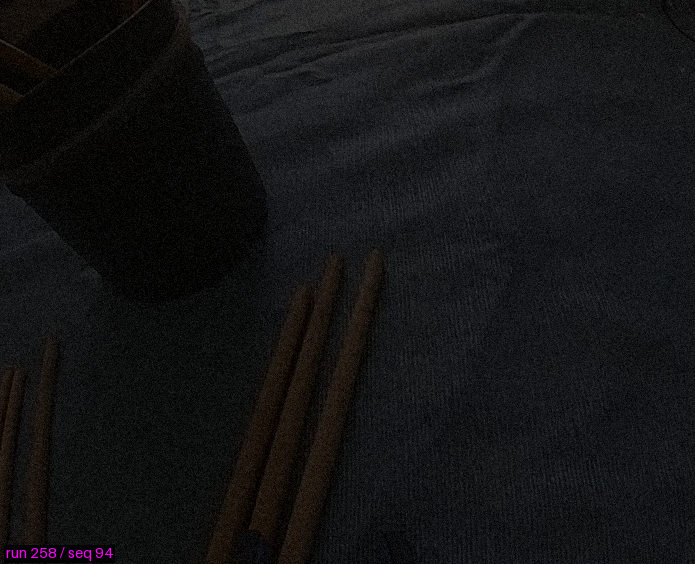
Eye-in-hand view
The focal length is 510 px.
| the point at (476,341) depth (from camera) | 14cm |
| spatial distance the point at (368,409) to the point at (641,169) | 14cm |
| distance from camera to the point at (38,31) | 14cm |
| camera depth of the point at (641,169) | 17cm |
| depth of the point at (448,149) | 20cm |
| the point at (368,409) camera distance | 14cm |
